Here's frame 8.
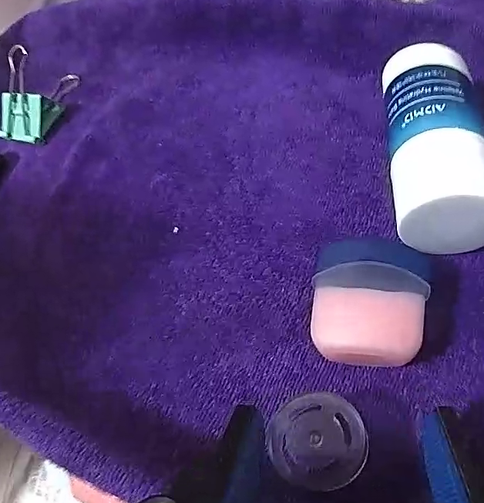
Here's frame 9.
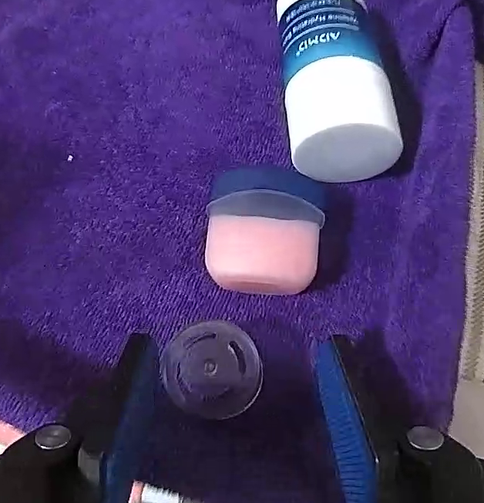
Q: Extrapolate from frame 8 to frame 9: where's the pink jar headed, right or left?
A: left
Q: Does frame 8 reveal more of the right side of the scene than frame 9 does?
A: no
